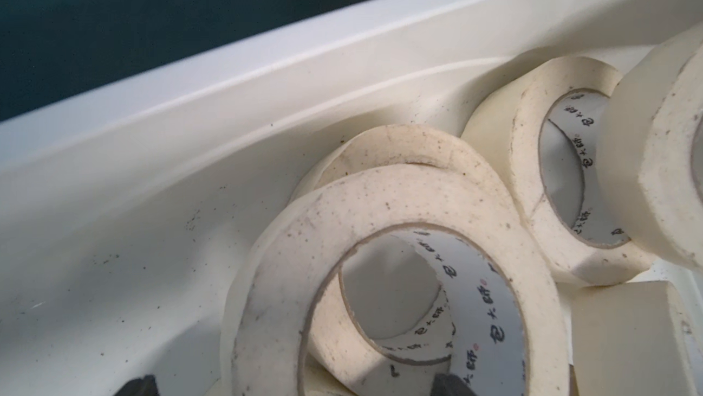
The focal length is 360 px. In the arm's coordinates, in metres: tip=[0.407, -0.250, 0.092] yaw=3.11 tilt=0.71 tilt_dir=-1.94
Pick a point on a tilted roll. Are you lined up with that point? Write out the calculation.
Tilted roll: at (274, 308)
Where the gripper would land if lowered vertically: (300, 369)
Error right in the picture ≈ -0.007 m
Error up in the picture ≈ 0.014 m
Picture right, in the arm's axes = (cos(yaw), sin(yaw)) = (cos(3.11), sin(3.11)) = (-1.000, 0.032)
Picture up, in the arm's axes = (-sin(yaw), cos(yaw)) = (-0.032, -1.000)
Move = error right × picture right + error up × picture up = -0.007 × (-1.000, 0.032) + 0.014 × (-0.032, -1.000) = (0.007, -0.014) m
New position = tip + move = (0.407, -0.250) + (0.007, -0.014) = (0.414, -0.264) m
Distance to move = √(0.007² + (-0.014)²) = 0.016 m
Lined up (within 0.02 m)? 0.016 < 0.02, so yes
